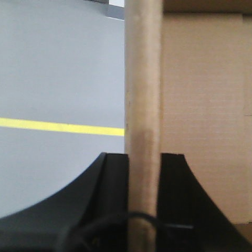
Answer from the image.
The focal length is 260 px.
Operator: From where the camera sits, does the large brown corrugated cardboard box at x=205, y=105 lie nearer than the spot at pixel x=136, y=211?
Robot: No.
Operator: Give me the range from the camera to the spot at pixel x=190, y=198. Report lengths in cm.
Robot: I'd estimate 8.5 cm.
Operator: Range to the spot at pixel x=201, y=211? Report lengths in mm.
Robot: I'd estimate 78 mm.
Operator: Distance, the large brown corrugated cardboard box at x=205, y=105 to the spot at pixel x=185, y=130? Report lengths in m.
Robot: Best guess: 0.038 m.
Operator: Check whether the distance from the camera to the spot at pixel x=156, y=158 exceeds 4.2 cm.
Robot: Yes.
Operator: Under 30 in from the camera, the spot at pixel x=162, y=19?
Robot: Yes.
